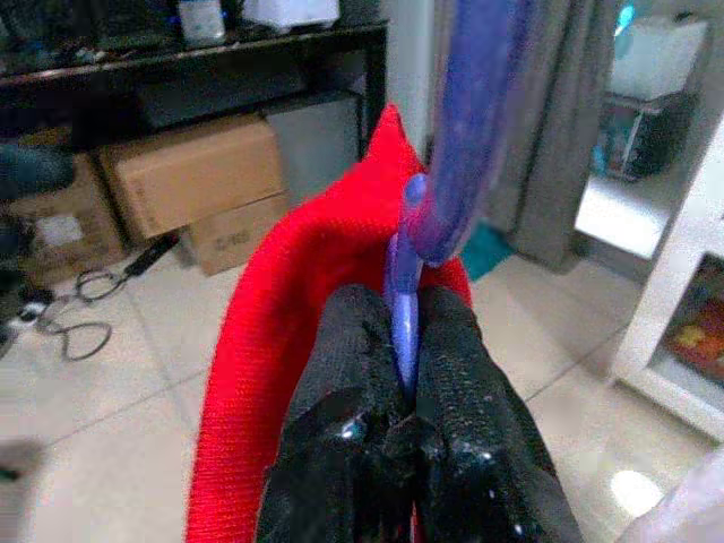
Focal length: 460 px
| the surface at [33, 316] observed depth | 123.1 centimeters |
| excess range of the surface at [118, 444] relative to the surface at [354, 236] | 84.6 centimeters |
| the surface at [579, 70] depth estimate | 99.6 centimeters |
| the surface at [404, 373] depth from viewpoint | 7.0 centimeters |
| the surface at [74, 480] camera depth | 89.2 centimeters |
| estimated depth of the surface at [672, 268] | 81.1 centimeters |
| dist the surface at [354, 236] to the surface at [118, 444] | 105.3 centimeters |
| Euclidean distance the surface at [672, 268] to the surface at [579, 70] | 47.5 centimeters |
